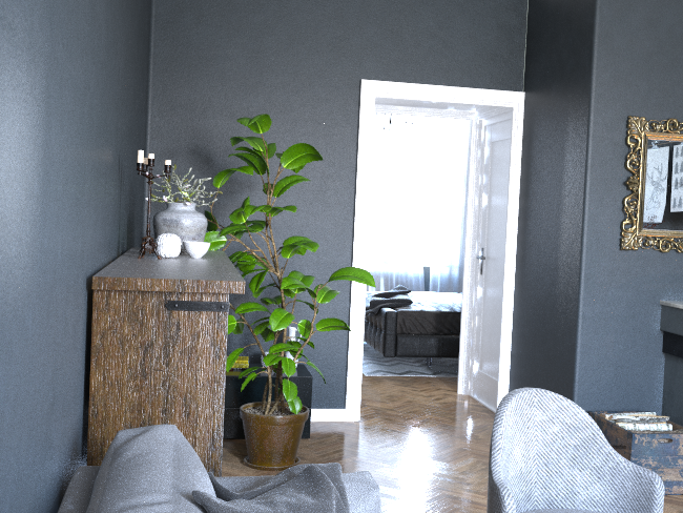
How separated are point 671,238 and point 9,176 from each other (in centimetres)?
449

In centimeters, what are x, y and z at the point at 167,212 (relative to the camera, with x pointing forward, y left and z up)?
(423, 78, 20)

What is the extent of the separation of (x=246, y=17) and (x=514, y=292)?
2564 mm

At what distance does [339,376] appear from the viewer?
6.26 m

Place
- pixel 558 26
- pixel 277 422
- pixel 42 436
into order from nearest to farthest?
pixel 42 436 → pixel 277 422 → pixel 558 26

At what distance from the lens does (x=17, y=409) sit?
175cm

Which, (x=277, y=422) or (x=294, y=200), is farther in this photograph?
(x=294, y=200)

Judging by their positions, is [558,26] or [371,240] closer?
[558,26]

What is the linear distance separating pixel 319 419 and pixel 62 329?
4.02 metres

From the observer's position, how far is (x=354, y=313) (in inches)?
245

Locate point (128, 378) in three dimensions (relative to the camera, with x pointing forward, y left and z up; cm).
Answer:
(288, 65, -37)

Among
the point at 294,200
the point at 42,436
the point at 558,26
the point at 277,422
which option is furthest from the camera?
the point at 294,200

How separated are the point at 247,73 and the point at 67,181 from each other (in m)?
3.87

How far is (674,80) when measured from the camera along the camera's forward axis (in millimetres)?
5315

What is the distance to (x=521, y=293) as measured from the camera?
6230 millimetres

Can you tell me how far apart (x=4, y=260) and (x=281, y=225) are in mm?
4576

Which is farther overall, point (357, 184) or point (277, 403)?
point (357, 184)

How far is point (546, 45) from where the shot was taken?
5942 mm

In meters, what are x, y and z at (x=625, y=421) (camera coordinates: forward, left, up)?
(5.02, -1.55, -0.90)

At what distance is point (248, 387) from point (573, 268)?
2.06m

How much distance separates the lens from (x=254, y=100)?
6.07m

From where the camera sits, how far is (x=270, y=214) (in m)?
5.03

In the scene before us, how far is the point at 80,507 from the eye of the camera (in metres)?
2.22
